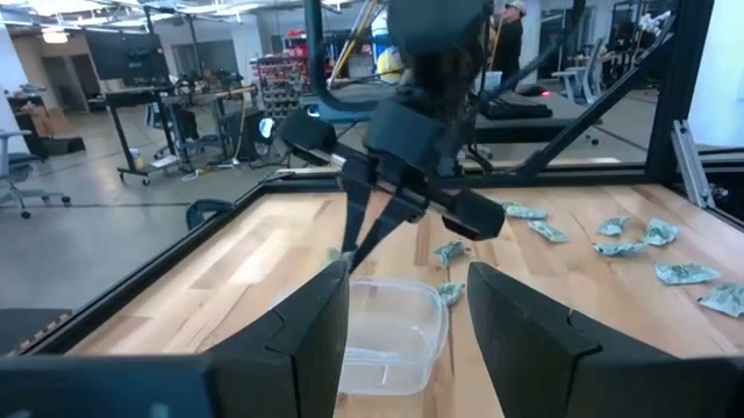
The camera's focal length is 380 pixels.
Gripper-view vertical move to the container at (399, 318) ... down
